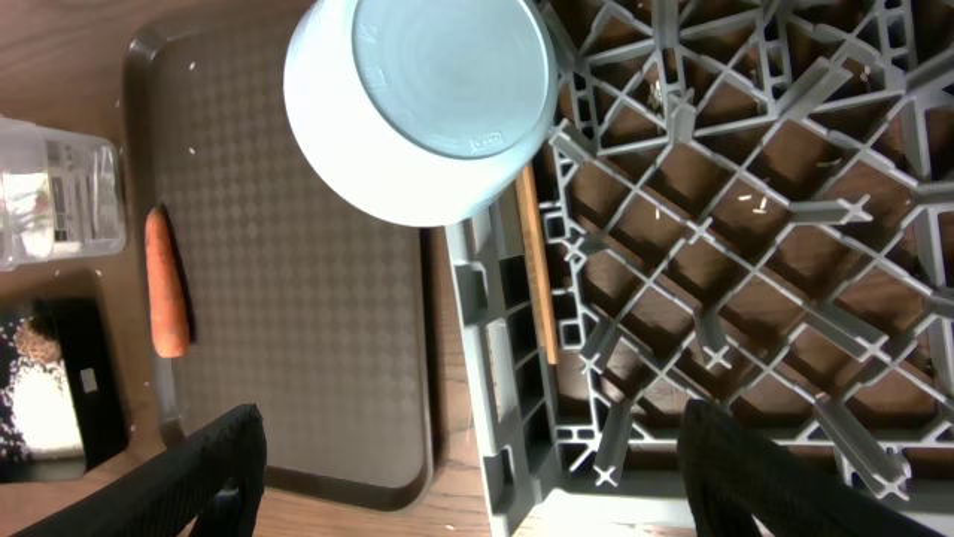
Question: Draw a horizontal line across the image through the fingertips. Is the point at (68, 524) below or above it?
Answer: Below.

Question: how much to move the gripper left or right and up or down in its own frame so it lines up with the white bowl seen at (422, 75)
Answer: 1.9 centimeters to the left, then 6.1 centimeters up.

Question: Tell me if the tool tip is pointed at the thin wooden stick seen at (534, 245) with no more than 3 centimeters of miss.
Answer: No.

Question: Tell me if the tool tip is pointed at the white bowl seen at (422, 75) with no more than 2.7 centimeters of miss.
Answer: No.

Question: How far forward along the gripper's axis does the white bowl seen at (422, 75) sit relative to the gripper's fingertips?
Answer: 11.9 centimeters.

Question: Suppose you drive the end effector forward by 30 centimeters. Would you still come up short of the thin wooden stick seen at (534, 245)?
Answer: No.

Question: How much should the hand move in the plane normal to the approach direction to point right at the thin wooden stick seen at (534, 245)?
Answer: 3.6 centimeters to the right, then 3.9 centimeters down.

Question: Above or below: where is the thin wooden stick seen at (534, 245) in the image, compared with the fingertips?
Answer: Above.

